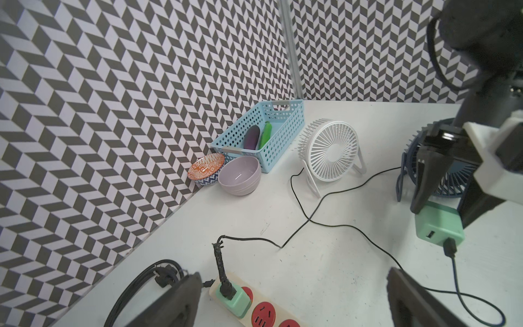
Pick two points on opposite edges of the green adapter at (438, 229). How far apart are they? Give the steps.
Real span ~ 4.4 cm
Edges: (434, 243), (446, 206)
Apparent span = sqrt((446 - 434)**2 + (243 - 206)**2) = 39 px
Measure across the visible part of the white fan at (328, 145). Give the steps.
Real span ~ 13.4 cm
Edges: (320, 119), (338, 178)
Apparent span = sqrt((338 - 320)**2 + (178 - 119)**2) = 62 px
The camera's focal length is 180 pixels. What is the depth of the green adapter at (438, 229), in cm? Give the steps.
Depth = focal length * real span / apparent span = 180 * 4.4 / 39 = 20.3 cm
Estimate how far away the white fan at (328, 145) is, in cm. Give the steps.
Depth = focal length * real span / apparent span = 180 * 13.4 / 62 = 38.9 cm
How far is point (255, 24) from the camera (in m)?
0.660
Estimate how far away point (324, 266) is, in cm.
31.6
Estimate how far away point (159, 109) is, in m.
0.484
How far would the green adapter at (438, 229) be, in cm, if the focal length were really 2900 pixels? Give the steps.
Depth = focal length * real span / apparent span = 2900 * 4.4 / 39 = 327.2 cm
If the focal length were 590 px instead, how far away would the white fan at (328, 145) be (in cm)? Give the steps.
Depth = focal length * real span / apparent span = 590 * 13.4 / 62 = 127.5 cm
